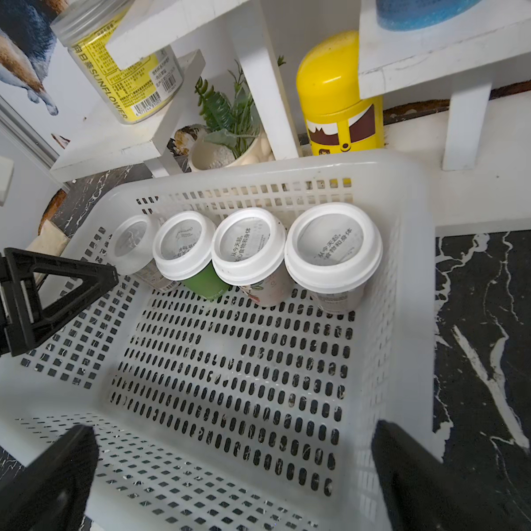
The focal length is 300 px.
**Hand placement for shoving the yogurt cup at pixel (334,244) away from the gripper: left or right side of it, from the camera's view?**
left

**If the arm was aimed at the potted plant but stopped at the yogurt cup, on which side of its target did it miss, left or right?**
right

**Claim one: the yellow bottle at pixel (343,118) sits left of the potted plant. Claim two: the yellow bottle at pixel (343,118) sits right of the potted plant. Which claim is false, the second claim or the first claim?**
the first claim

